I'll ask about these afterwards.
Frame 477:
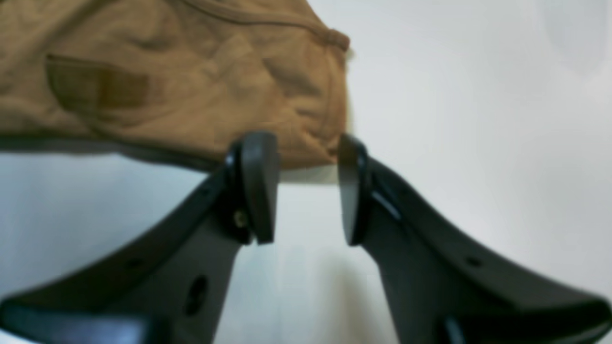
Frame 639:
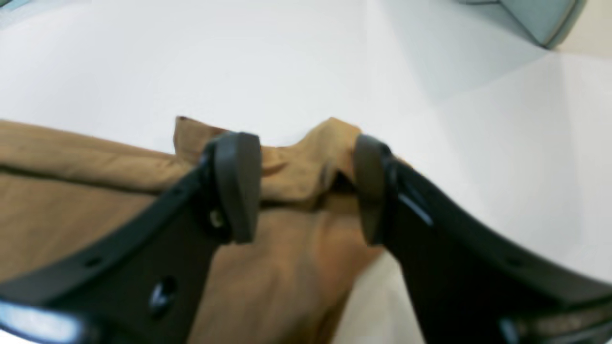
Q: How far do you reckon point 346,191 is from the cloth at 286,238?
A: Around 2.0 inches, point to point.
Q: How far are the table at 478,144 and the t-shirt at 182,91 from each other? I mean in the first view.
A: Straight line: 8.2 inches.
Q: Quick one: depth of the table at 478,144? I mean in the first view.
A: 7.4 inches or so.
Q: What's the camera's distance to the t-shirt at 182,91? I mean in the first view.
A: It's 6.8 inches away.
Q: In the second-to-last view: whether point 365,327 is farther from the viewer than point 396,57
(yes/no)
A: no
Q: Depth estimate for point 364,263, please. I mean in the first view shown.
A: Its depth is about 6.5 inches.
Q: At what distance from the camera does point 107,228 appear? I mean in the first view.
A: 6.2 inches from the camera.
